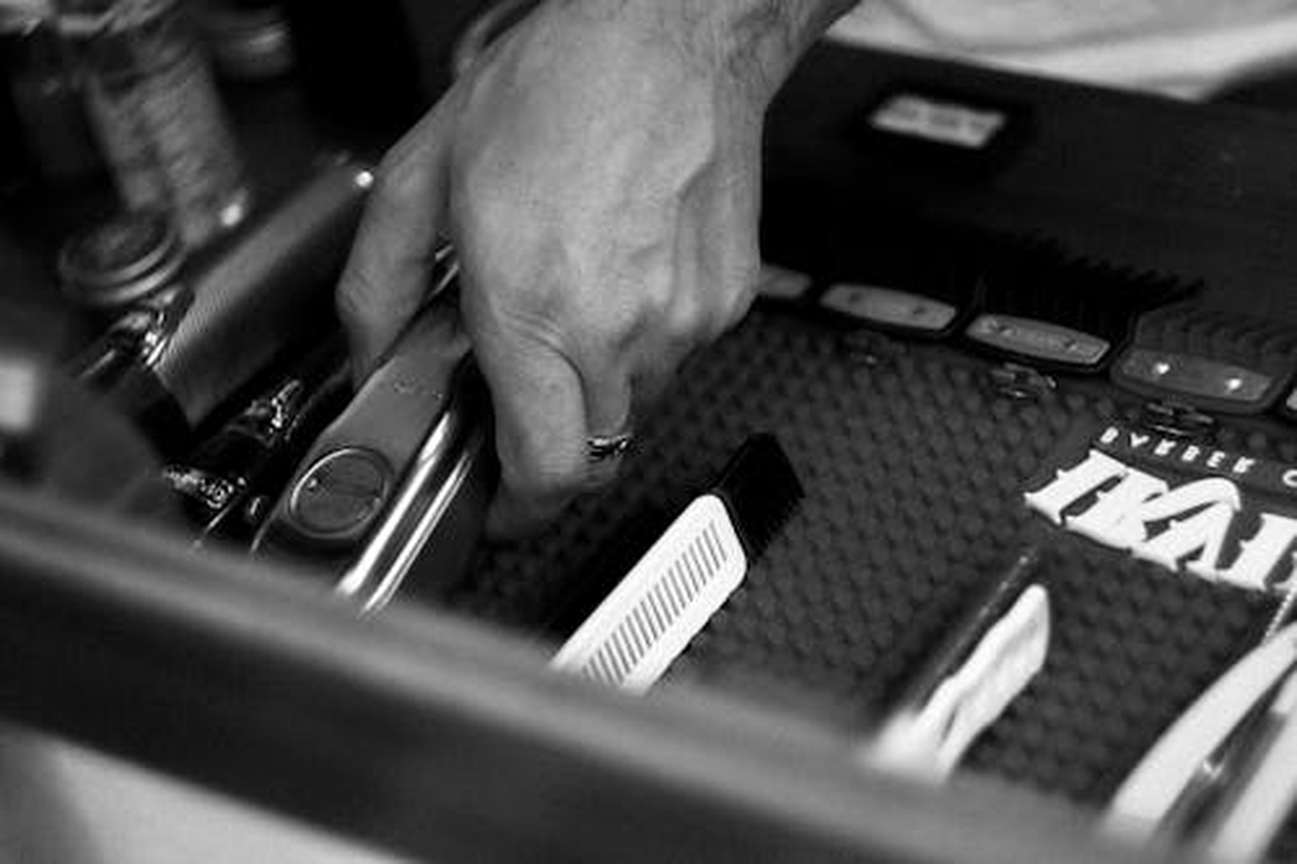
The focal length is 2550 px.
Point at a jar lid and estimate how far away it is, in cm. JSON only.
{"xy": [120, 260], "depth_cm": 100.4}
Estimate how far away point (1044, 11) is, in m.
1.22
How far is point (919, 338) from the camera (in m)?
0.92
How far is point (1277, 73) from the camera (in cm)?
118.5
